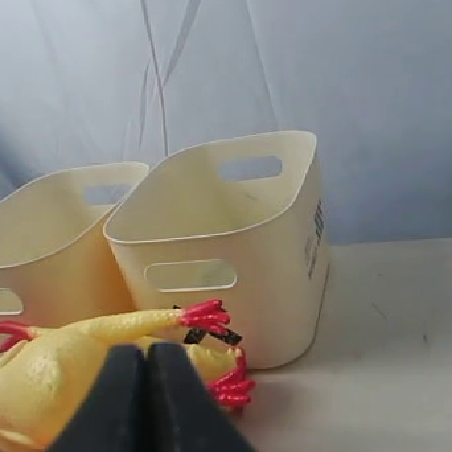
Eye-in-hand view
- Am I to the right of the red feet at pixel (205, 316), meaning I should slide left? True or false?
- false
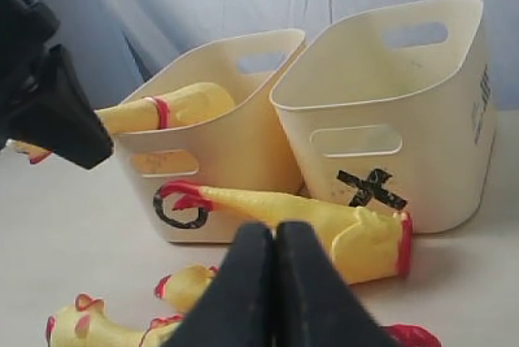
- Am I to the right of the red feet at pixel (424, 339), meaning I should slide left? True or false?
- false
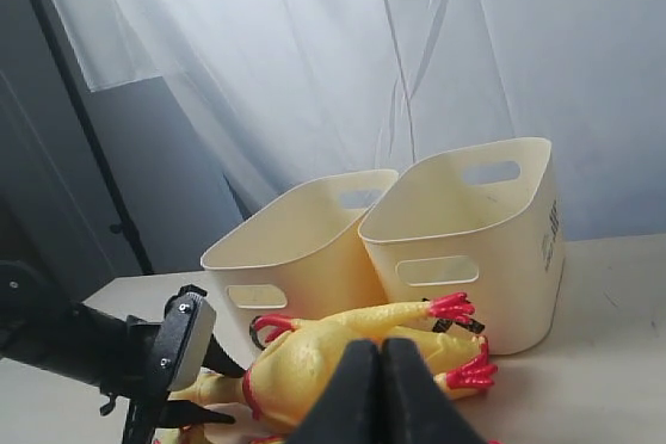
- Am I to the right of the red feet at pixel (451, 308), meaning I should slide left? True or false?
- false
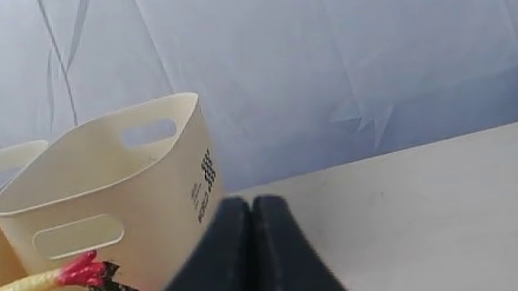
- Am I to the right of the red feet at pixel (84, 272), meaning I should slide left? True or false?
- true
